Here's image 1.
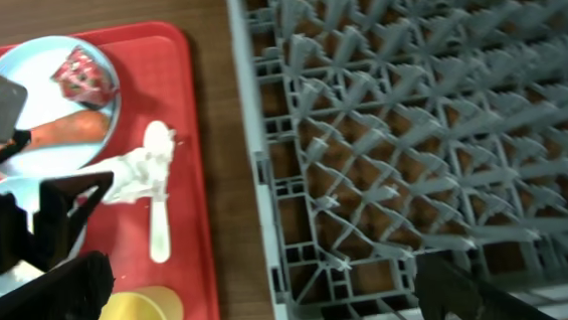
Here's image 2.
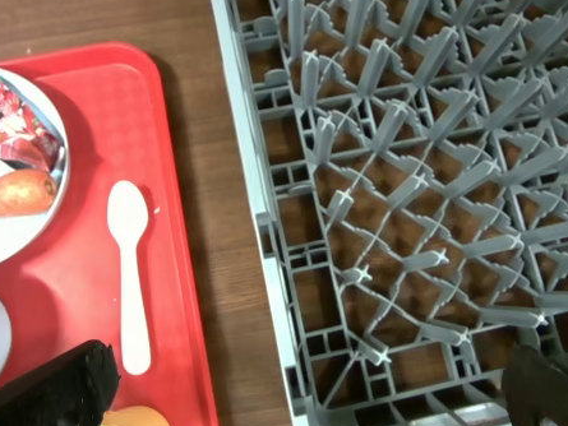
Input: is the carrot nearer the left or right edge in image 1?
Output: left
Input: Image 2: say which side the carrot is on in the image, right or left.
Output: left
